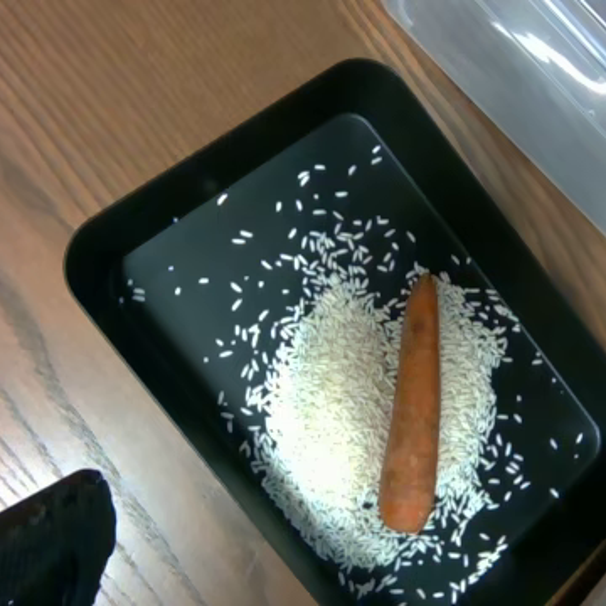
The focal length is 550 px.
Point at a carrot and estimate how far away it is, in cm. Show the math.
Location: (409, 465)
Opposite edges: (402, 530), (431, 277)
Span in pixels = √((431 - 402)² + (530 - 277)²) = 255 px
True span ≈ 12.9 cm
Depth = focal length · true span / span in pixels = 550 · 12.9 / 255 = 27.8 cm
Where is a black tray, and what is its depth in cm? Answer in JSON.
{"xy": [354, 111], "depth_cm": 30.4}
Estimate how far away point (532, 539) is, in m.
0.300
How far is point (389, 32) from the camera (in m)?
0.323
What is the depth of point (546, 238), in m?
0.331
